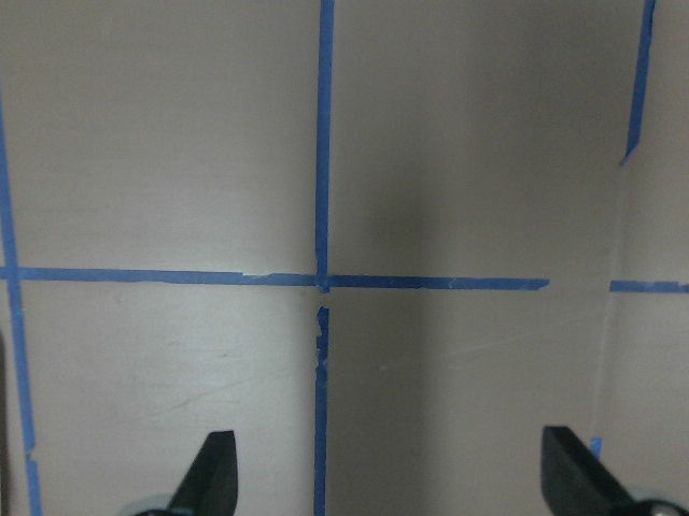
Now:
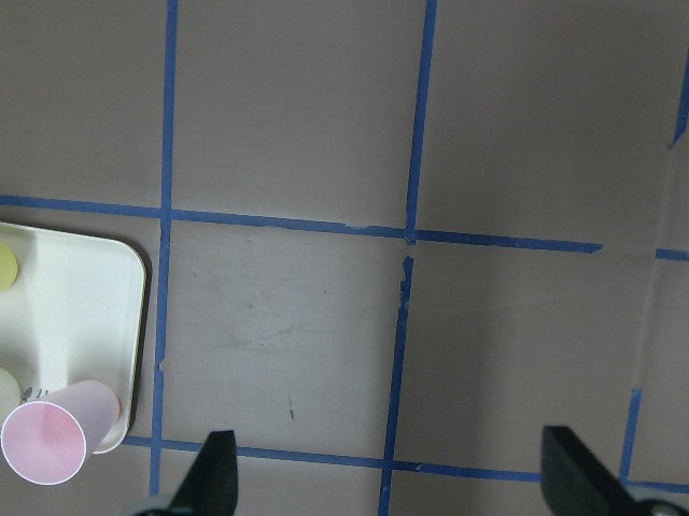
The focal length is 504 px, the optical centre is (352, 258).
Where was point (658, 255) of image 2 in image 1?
[613, 288]
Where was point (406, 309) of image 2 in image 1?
[325, 368]
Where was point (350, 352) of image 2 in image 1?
[261, 422]
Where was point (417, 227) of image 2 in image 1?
[330, 272]
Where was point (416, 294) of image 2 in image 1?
[334, 350]
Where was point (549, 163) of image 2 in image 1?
[483, 188]
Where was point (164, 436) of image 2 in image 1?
out of view
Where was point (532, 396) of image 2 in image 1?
[478, 455]
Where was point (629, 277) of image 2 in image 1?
[581, 315]
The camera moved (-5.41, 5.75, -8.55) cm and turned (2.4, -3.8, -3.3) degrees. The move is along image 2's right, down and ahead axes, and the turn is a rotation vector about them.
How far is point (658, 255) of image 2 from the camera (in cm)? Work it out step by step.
In image 1: (613, 288)
Lens distortion: small
Without the rotation = (613, 288) rotated by (-2.4, 3.8, 3.3) degrees = (655, 327)
Disparity in y = 327 − 255 = 72 px
Pixels from centre = 327 − 258 = 69 px
Depth = (focal length × move down − pixels from centre × move ahead) / disparity = (504 × 5.75 − 69 × (-8.55)) / 72 = (2898 − (-589.95)) / 72 = 3487.95 / 72 = 48.4 cm
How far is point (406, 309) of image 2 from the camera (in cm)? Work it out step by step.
In image 1: (325, 368)
Lens distortion: small
Without the rotation = (325, 368) rotated by (-2.4, 3.8, 3.3) degrees = (351, 389)
Disparity in y = 389 − 309 = 80 px
Pixels from centre = 389 − 258 = 131 px
Depth = (focal length × move down − pixels from centre × move ahead) / disparity = (504 × 5.75 − 131 × (-8.55)) / 80 = (2898 − (-1120.05)) / 80 = 4018.05 / 80 = 50.2 cm
